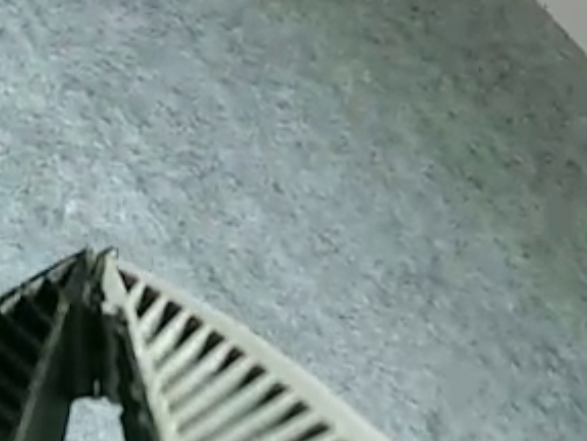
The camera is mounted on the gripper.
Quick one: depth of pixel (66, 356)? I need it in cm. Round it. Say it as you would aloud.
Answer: eleven centimetres
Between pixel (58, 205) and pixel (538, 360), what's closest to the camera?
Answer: pixel (58, 205)
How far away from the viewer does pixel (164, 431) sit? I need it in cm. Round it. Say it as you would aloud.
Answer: ten centimetres
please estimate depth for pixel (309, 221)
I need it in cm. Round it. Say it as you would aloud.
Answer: thirty centimetres
